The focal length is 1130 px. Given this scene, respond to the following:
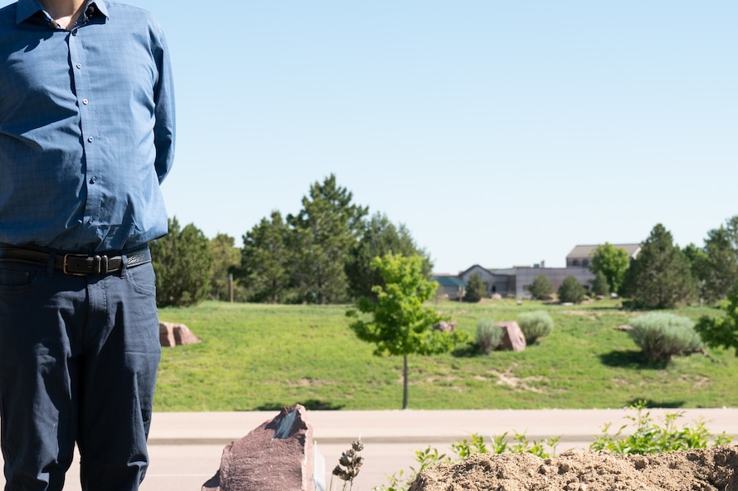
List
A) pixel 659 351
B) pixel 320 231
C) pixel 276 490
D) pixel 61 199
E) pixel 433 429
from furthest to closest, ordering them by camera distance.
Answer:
pixel 320 231 → pixel 659 351 → pixel 433 429 → pixel 276 490 → pixel 61 199

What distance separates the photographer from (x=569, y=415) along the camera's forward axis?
58.1 ft

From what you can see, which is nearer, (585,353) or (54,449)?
(54,449)

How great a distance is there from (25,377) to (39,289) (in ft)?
0.96

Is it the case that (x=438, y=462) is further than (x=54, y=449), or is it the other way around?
(x=438, y=462)

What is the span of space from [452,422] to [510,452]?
10.5m

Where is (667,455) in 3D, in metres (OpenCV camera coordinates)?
(1.40, 0.99, 5.27)

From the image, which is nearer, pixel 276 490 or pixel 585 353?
pixel 276 490

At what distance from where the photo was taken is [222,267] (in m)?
51.2

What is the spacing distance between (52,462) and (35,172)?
3.17ft

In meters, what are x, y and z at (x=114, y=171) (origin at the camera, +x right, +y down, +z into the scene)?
(-0.85, -0.24, 3.77)

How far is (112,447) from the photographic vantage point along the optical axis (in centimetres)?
381

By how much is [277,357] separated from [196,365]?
6.85ft

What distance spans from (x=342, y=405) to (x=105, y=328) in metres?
19.0

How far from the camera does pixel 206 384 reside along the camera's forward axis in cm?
2343

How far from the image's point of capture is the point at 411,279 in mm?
22472

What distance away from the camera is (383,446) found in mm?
13776

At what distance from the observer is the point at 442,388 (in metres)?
24.0

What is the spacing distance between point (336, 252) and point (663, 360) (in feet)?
94.9

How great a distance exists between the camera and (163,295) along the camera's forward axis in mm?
40027

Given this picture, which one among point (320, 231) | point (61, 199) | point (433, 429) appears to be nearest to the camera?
point (61, 199)

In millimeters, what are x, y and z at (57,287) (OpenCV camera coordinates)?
(-1024, 138, 3675)

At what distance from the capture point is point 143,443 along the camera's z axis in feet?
12.8
